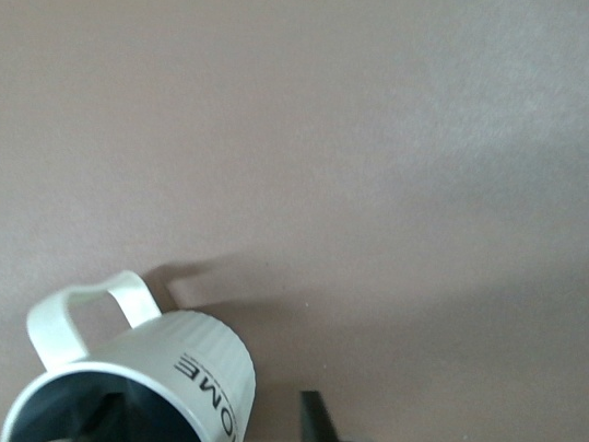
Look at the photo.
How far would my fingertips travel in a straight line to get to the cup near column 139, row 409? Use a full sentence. The gap from the gripper tips to the cup near column 139, row 409 is around 1.3 in.
